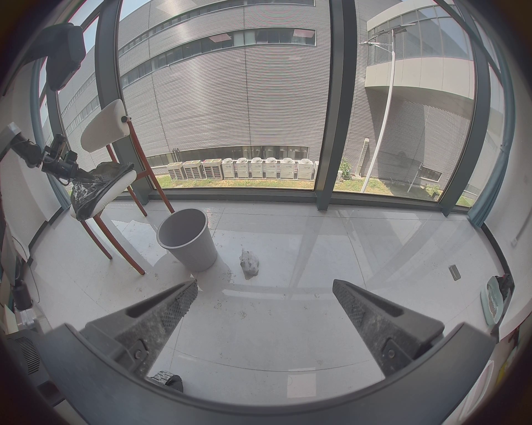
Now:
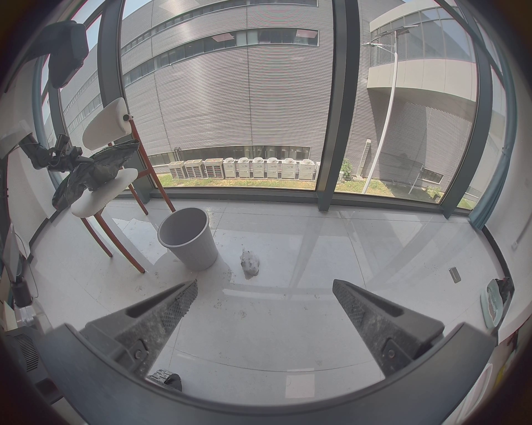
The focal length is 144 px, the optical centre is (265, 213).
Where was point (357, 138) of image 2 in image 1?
[355, 137]
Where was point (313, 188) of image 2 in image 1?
[312, 187]
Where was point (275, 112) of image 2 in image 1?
[273, 112]
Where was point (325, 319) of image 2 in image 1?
[325, 318]
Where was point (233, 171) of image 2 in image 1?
[232, 171]
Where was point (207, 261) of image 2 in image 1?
[206, 262]
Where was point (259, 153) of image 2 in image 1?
[257, 153]
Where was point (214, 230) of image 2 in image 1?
[213, 231]
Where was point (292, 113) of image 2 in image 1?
[290, 113]
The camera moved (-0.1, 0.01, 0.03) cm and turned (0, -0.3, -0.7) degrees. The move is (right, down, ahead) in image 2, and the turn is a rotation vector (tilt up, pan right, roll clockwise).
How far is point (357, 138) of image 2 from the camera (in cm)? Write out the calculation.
In image 1: (355, 137)
Lens distortion: too large to triangulate
Depth ≈ 73.7 cm
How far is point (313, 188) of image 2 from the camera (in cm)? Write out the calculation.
In image 1: (312, 187)
Lens distortion: small
With the camera's turn undone = (312, 187) rotated by (0, 0.3, 0.7) degrees = (313, 188)
Parallax in x = 313 - 313 = 0 px, too small to triangulate
Depth ≈ 101.6 cm
